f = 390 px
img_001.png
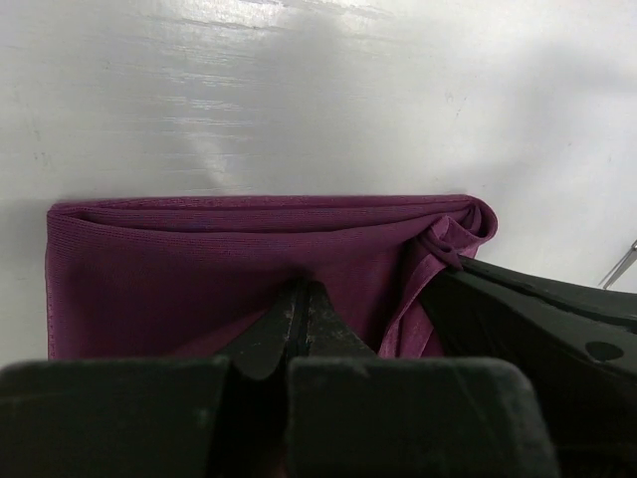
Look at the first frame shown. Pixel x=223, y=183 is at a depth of 11.5 centimeters.
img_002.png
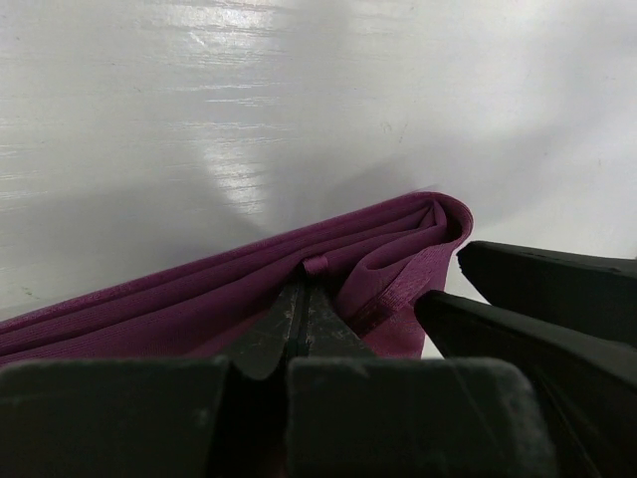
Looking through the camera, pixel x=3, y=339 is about 10.4 centimeters away.
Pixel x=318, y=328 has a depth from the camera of 9.6 centimeters.
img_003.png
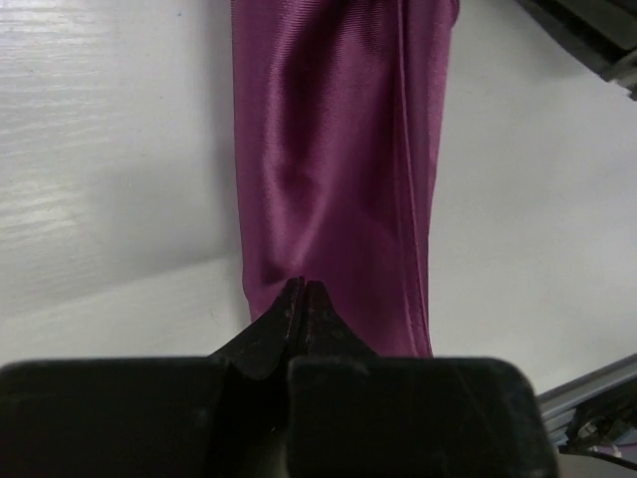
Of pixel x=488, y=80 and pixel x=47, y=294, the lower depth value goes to pixel x=47, y=294.
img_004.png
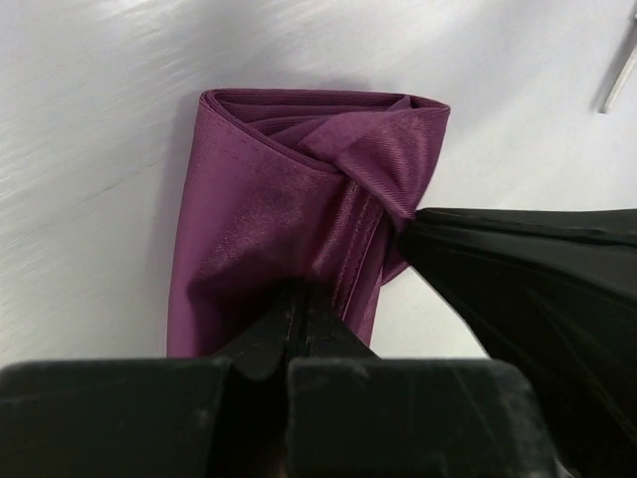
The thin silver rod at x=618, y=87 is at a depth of 22.0 centimeters.
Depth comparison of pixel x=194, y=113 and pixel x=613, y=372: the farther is pixel x=194, y=113.
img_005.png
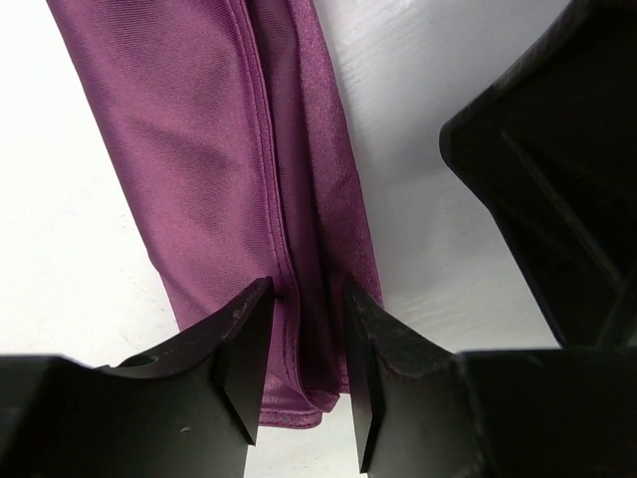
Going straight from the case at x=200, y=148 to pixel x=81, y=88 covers 5.6 centimeters.
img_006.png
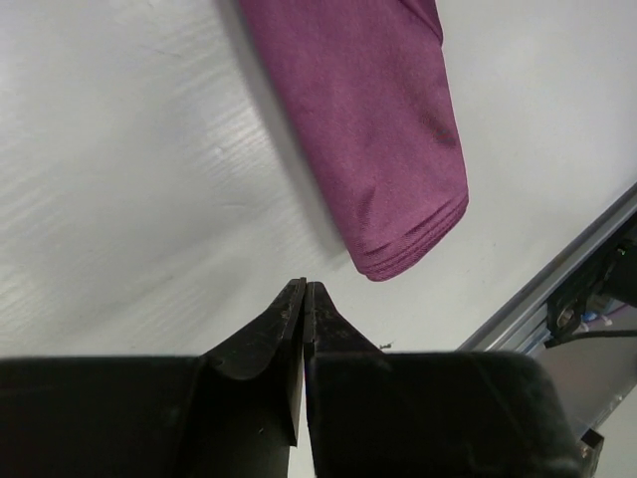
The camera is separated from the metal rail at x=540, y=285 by 37.4 centimeters.
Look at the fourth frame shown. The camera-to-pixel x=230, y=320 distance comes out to 12.1 centimeters.
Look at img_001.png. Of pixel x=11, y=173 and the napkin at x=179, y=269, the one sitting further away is the napkin at x=179, y=269.
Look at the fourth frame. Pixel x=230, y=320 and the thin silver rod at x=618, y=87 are 24.8 centimeters apart.
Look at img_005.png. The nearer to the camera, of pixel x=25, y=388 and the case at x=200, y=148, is pixel x=25, y=388.
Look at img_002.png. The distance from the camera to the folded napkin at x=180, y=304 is 12.1 centimeters.
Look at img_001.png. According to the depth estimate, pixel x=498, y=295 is 13.6 centimeters from the camera.
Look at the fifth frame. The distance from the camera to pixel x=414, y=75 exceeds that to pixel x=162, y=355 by 5.4 centimeters.
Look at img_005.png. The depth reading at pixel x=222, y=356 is 8.4 centimeters.
